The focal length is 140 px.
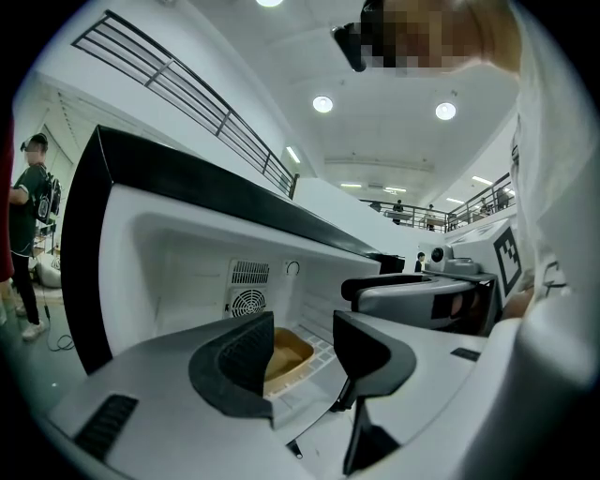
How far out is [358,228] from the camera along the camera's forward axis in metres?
3.672

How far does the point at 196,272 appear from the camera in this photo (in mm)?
216

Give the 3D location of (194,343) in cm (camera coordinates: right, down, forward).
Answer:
(-4.3, 4.0, 4.1)

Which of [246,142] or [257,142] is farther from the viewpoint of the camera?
[257,142]

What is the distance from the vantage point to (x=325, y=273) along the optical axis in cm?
37.5

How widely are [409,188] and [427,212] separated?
119.2 cm

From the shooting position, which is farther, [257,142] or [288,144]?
[288,144]

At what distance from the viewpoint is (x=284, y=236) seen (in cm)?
9.1

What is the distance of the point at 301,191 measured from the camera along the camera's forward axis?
433.8cm

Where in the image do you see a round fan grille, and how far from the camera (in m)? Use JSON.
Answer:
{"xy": [248, 302], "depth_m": 0.283}

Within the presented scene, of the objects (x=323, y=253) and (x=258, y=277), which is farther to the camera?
(x=258, y=277)

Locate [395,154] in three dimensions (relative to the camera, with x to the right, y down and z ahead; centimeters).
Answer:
(295.3, -283.9, 363.5)

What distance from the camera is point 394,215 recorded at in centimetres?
456.4

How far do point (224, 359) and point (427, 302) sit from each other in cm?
12.8

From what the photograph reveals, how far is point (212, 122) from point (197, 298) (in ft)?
10.081

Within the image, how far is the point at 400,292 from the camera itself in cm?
8.8

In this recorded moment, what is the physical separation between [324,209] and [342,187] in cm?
222.2

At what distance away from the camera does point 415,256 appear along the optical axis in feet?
10.385
